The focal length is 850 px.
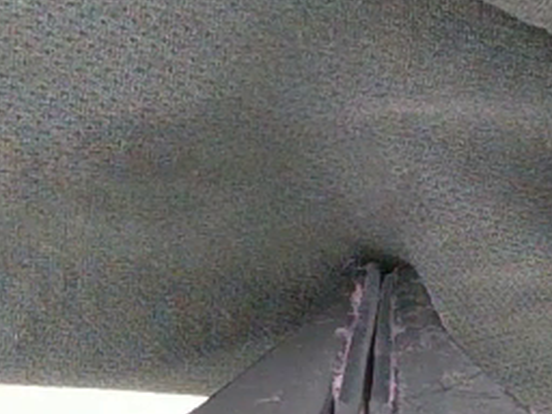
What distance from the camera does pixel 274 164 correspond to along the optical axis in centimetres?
12.1

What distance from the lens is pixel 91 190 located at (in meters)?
0.120

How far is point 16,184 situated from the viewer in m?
0.119

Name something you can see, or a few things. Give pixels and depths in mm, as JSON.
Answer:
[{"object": "black t-shirt", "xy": [158, 44], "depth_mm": 115}]

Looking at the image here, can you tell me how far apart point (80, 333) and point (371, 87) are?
2.10 inches

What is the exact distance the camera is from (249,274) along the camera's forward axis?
0.414 feet

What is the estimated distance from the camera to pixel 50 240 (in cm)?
12.2

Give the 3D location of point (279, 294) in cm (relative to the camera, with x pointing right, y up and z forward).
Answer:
(0.1, -1.3, 12.9)

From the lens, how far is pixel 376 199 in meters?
0.123

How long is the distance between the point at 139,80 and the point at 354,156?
0.102 feet

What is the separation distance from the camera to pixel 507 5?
0.110 meters

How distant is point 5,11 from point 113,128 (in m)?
0.019

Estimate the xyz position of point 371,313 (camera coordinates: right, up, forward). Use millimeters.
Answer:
(13, -14, 114)

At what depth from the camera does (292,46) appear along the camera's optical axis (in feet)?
0.383
